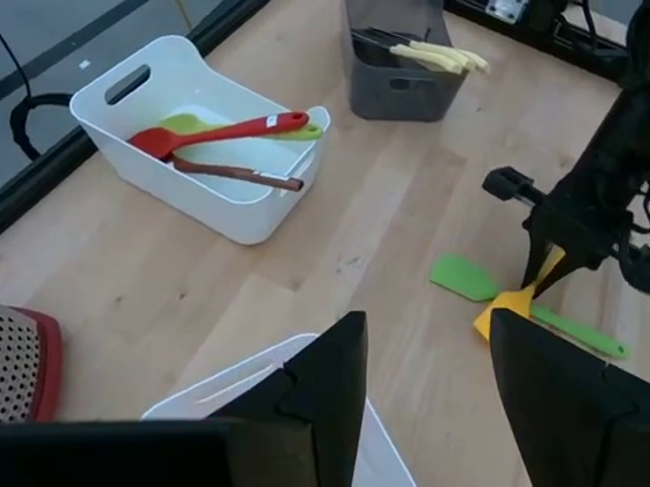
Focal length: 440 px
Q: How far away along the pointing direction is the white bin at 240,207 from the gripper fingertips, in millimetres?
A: 239
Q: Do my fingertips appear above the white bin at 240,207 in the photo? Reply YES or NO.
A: NO
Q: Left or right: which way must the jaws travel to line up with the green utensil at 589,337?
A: right
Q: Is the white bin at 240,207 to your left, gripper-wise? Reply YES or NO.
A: YES
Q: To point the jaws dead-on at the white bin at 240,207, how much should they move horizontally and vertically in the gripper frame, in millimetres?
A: 124 left; 32 down
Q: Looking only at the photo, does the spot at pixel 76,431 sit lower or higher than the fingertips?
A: lower
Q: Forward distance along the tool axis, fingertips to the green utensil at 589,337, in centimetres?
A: 26.4
